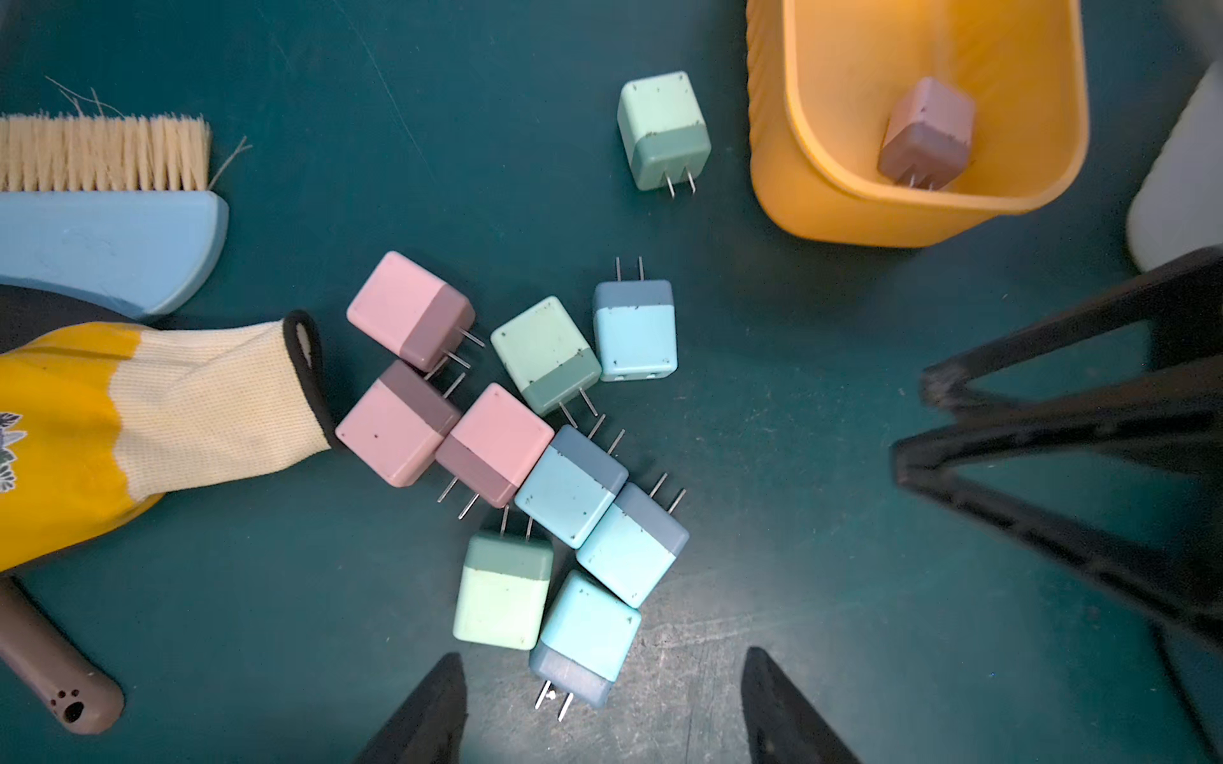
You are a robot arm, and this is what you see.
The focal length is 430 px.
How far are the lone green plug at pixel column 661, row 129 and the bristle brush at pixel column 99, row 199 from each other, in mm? 283 millimetres.
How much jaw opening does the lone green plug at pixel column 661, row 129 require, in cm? 4.5 centimetres.
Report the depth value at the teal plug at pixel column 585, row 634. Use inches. 8.1 inches.
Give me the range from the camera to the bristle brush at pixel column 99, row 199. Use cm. 21.1 centimetres.
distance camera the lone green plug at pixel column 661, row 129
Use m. 0.228 metres.
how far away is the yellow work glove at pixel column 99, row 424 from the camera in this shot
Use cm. 17.7 centimetres.
